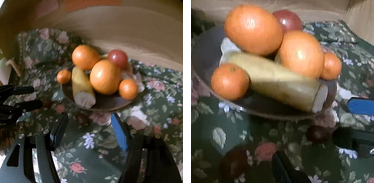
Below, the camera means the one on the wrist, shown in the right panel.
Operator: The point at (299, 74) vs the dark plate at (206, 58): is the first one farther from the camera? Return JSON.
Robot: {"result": false}
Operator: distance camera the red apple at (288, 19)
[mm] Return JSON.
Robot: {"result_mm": 222}
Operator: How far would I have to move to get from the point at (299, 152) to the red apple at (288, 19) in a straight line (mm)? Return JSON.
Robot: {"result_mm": 157}
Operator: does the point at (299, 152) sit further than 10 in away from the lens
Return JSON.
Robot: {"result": false}
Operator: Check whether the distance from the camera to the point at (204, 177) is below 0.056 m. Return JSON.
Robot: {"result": false}
